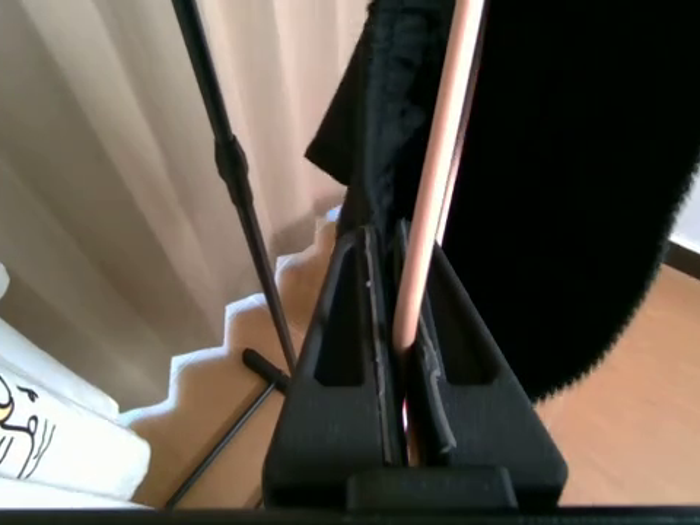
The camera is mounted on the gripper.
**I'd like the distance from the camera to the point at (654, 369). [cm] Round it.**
124

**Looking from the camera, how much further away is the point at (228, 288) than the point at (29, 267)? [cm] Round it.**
44

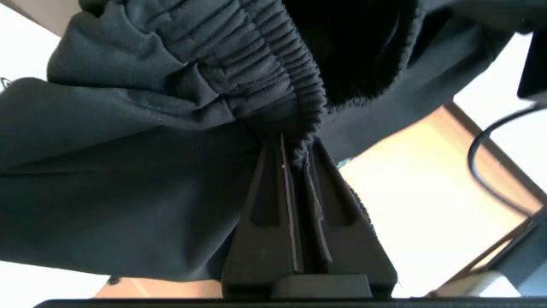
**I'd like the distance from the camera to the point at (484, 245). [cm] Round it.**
127

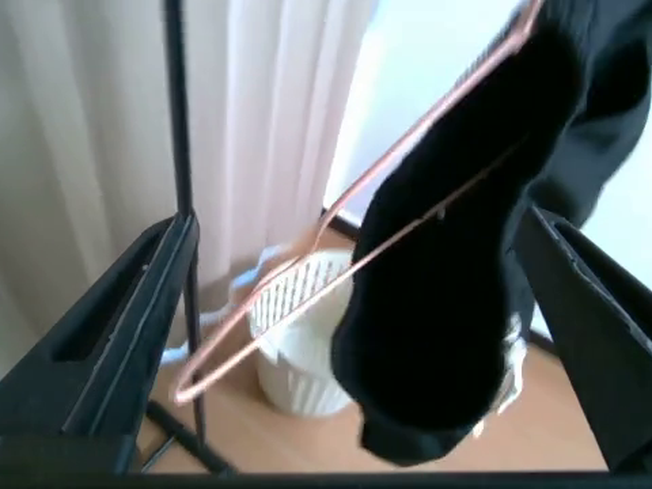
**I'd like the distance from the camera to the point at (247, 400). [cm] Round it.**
129

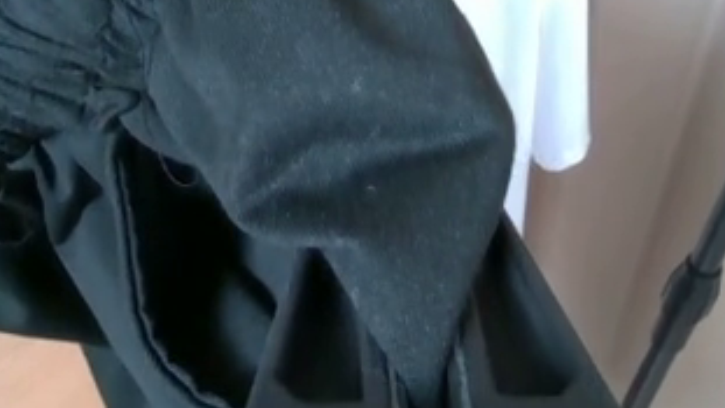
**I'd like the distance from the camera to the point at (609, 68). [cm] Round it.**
88

